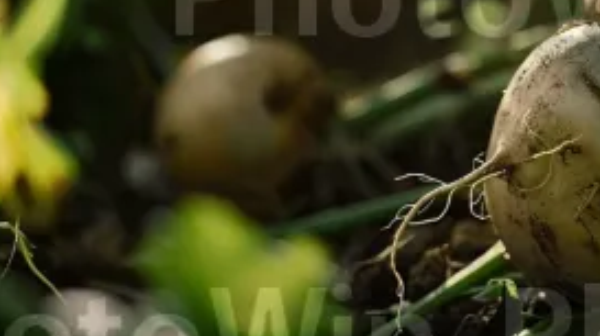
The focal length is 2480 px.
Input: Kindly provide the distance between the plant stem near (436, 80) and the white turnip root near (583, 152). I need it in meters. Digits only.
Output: 0.242
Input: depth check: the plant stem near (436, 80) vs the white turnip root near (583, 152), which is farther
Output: plant stem
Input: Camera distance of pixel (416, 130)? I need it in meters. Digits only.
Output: 1.083
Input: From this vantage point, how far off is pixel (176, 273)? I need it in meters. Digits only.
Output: 0.645
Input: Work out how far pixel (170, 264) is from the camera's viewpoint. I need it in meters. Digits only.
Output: 0.644
